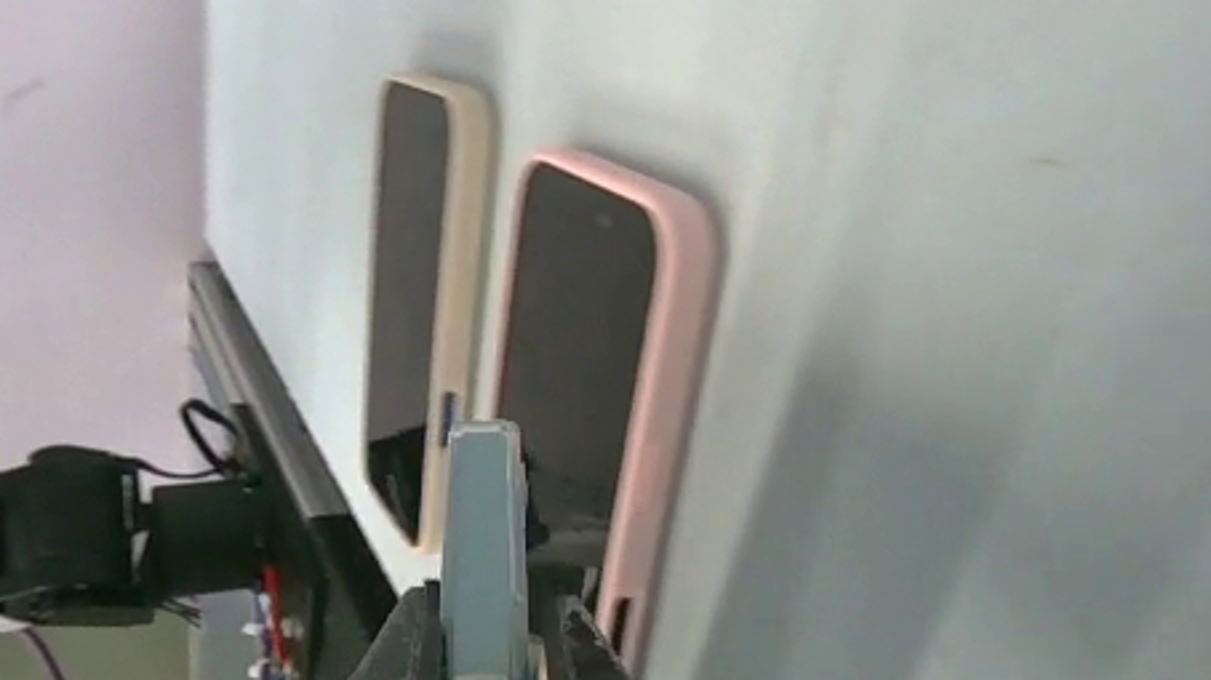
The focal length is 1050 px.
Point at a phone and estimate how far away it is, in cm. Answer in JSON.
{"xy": [433, 124], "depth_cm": 30.6}
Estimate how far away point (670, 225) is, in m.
0.20
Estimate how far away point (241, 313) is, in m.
0.74
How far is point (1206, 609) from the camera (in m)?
0.12
